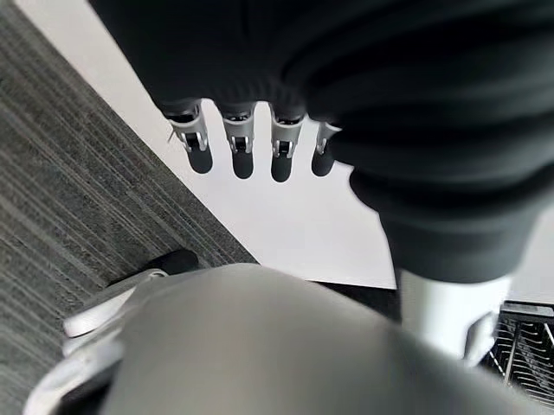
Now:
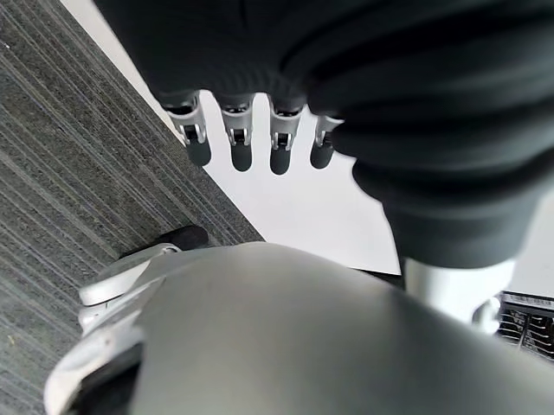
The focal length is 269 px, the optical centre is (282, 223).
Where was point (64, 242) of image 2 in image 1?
[50, 273]
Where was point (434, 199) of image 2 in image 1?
moved
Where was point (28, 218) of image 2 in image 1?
[14, 250]
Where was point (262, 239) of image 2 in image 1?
[253, 260]
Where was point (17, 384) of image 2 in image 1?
out of view
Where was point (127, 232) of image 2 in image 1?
[115, 259]
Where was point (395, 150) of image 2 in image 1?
moved
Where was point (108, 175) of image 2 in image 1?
[95, 203]
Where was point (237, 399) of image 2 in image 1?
out of view
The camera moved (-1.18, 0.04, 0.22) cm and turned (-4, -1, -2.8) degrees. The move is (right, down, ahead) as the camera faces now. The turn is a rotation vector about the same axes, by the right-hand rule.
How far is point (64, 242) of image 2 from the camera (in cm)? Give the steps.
Same point in image 1: (50, 273)
Lens distortion: small
With the camera's turn undone = (50, 273) rotated by (4, 1, 2.8) degrees = (58, 242)
Shift in x = 58 - 64 = -6 px, too small to triangulate
Depth ≈ 47.7 cm
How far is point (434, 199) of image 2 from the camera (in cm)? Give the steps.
Same point in image 1: it moved, so can't triangulate
Depth ≈ 6.8 cm
